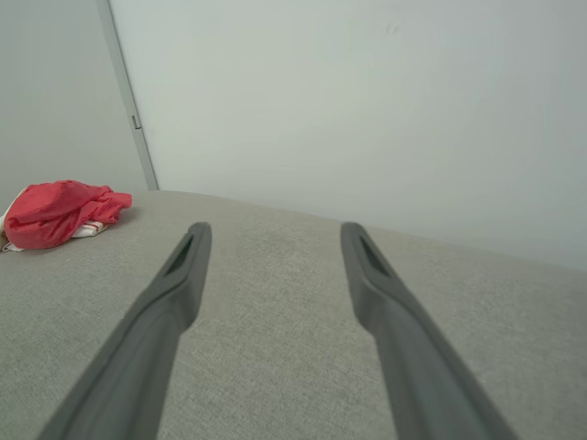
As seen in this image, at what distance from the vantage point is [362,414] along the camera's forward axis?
0.21 m

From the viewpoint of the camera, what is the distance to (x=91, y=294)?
0.34 meters

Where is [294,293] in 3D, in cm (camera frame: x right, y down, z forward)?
(0.1, 7.2, 32.1)

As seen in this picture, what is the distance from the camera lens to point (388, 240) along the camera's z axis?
425 mm

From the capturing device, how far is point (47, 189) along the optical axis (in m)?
0.43

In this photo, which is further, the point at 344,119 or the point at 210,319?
the point at 344,119

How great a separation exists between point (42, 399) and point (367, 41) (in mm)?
597

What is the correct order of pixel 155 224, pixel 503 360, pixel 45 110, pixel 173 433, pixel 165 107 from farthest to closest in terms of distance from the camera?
pixel 165 107 > pixel 45 110 > pixel 155 224 > pixel 503 360 > pixel 173 433

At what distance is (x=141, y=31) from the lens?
2.409 feet

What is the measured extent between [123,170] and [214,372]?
77.5cm

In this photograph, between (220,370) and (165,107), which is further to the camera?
(165,107)

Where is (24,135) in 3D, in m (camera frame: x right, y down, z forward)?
(-0.571, -0.179, 0.639)

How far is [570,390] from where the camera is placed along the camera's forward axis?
0.22 metres

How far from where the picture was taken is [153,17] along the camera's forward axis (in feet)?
2.30

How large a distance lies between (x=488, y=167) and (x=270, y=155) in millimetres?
398

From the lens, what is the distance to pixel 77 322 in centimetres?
30.0

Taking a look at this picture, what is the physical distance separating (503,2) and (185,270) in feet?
1.76

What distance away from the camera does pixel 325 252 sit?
39.3 cm

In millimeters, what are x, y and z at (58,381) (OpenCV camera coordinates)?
(-188, 130, 246)

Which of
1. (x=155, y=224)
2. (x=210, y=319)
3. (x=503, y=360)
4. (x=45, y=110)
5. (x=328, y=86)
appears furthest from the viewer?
(x=45, y=110)

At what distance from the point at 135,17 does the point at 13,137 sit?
38.7cm

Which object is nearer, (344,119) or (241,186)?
(344,119)

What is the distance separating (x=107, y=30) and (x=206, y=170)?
412mm
